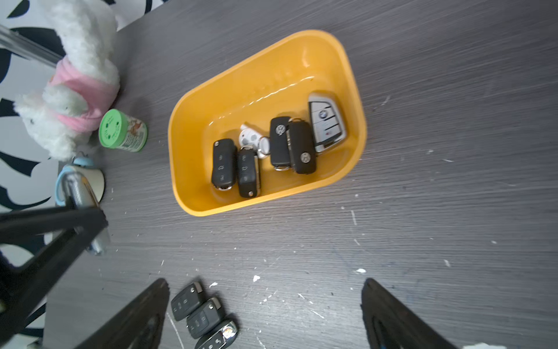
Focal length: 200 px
The along-axis distance from the fingertips to the green jar at pixel 122,129 works out to 28.7 centimeters.
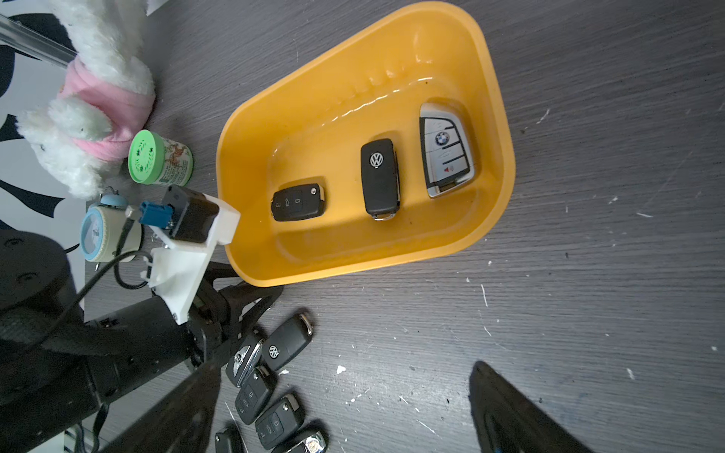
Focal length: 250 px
The along-axis distance from the fingertips to the plain black key at pixel 379,180 works out to 16.0 centimeters.
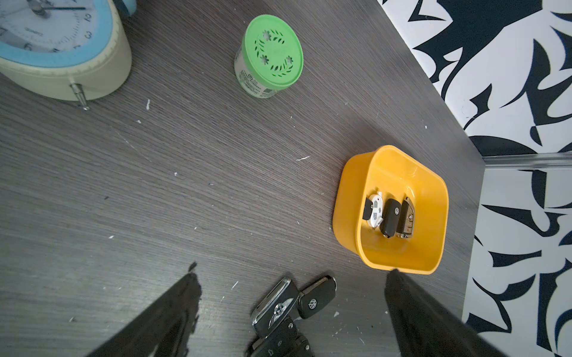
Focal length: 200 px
The along-axis distance from the fingertips to the green-lidded jar at pixel 269,59 works out to 17.1 centimeters.
